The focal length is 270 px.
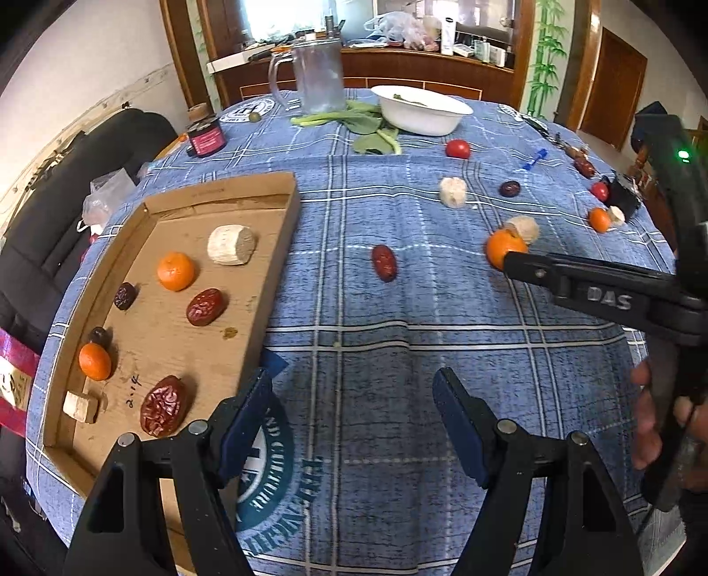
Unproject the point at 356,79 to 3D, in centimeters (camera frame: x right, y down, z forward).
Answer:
(1.4, -75.5, 71.9)

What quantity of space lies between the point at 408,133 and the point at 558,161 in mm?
261

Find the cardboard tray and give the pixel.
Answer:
(283, 248)

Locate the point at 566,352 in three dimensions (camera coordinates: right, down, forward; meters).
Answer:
(0.162, 0.041, 0.157)

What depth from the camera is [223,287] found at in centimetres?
20.2

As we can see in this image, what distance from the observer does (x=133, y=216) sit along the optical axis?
0.749 ft

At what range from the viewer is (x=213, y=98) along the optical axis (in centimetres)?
102.7

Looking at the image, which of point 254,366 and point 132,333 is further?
point 132,333

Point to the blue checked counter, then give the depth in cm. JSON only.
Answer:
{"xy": [354, 310], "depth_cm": 18.7}

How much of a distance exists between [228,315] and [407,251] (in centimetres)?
14.7

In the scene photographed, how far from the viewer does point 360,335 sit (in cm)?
17.7

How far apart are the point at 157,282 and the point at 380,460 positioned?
241 millimetres

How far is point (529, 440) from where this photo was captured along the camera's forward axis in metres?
0.06

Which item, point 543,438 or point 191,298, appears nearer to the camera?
point 543,438

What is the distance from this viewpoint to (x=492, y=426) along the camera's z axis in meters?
0.07

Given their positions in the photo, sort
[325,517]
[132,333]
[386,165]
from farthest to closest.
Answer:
[386,165] → [132,333] → [325,517]

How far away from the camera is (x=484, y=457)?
6.1cm

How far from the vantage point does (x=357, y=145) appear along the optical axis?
315 millimetres

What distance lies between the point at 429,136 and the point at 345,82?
0.67 metres
